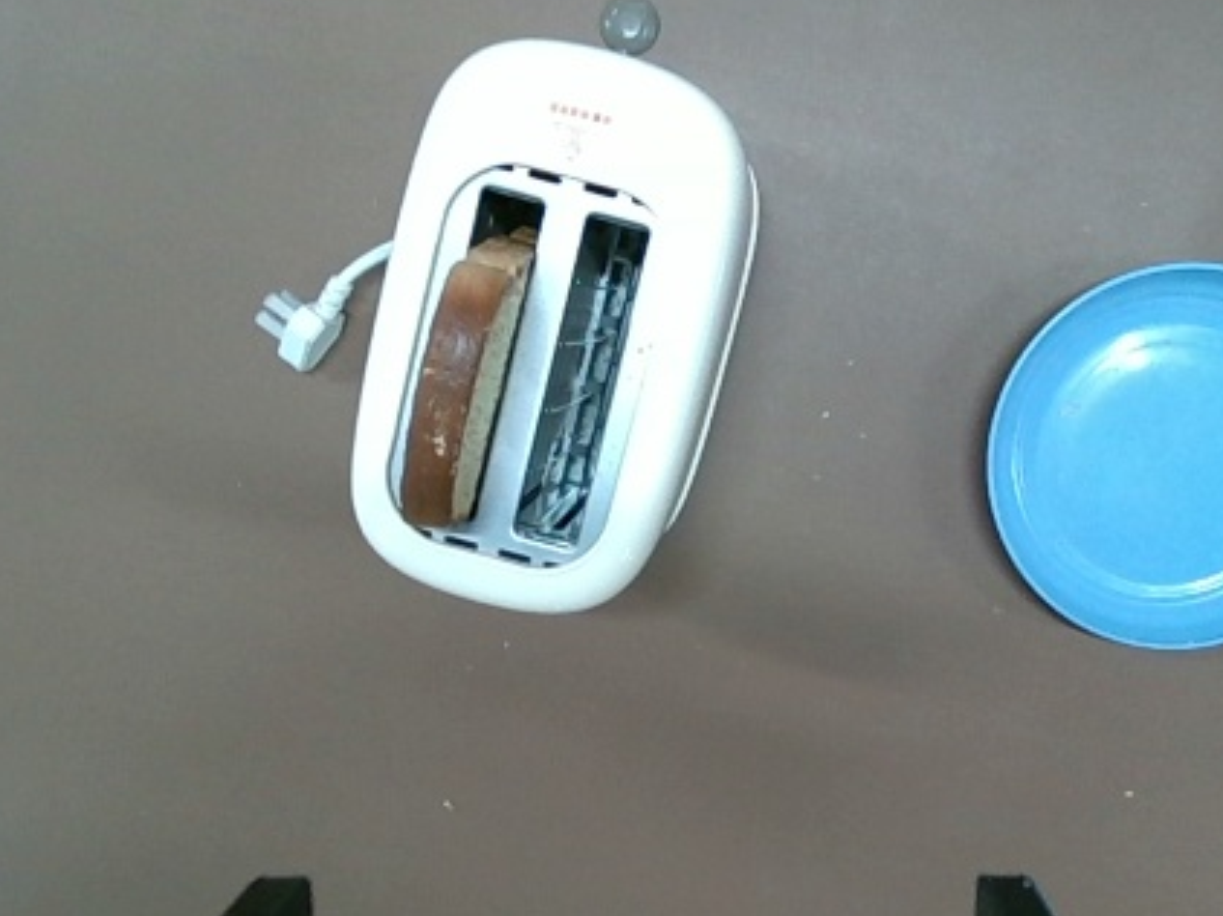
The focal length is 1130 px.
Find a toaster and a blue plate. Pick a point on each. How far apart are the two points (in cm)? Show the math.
Toaster: at (560, 320), depth ≈ 43.4 cm
Blue plate: at (1183, 453), depth ≈ 58.1 cm
Offset across the image ≈ 30.6 cm
Depth offset = 58.1 − 43.4 = 14.7 cm
Distance = √(offset across the image² + depth offset²) = √(30.6² + 14.7²) = 33.9 cm
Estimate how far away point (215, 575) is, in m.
0.62
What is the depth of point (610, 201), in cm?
42.7
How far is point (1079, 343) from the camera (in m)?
0.57
